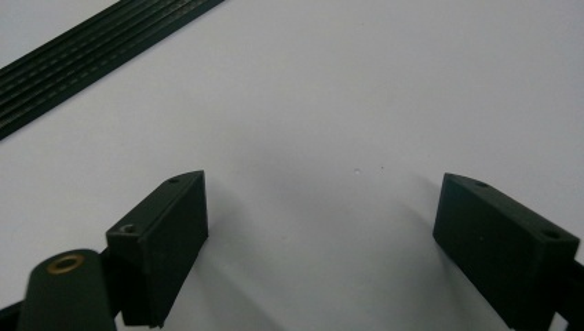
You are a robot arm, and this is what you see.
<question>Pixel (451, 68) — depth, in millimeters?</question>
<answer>141</answer>
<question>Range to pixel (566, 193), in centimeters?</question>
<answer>11.2</answer>
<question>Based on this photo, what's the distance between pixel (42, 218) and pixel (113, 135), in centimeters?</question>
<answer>3.8</answer>
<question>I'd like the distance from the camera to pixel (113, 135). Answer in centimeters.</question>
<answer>12.2</answer>
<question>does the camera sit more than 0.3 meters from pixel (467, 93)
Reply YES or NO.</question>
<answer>NO.</answer>
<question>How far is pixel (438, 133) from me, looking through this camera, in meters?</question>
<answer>0.124</answer>
